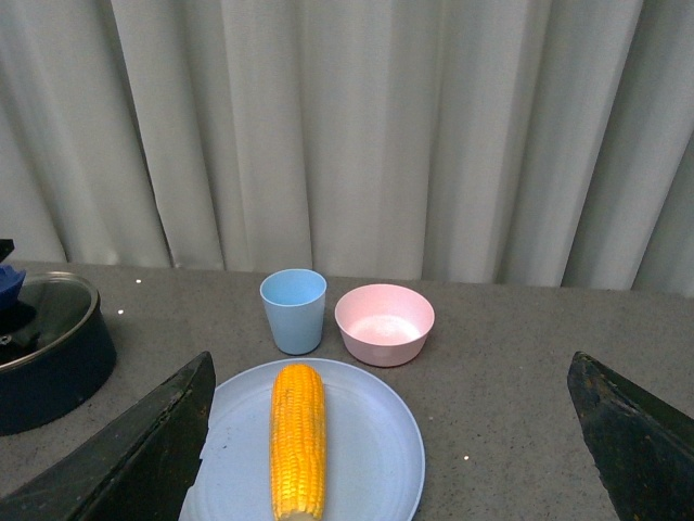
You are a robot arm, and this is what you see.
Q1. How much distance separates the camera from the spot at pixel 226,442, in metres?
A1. 0.412 m

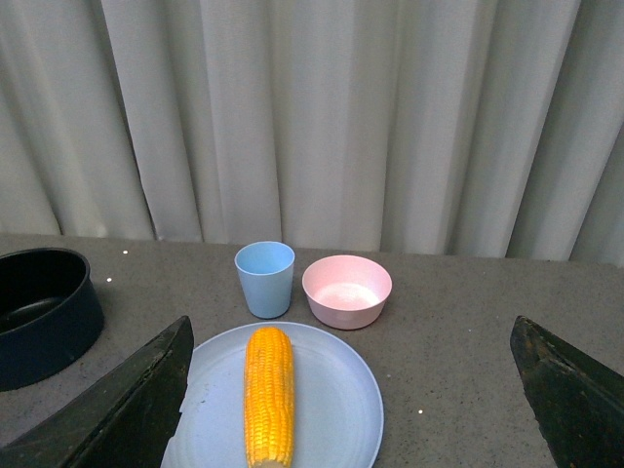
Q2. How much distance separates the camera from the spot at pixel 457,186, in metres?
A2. 0.626 m

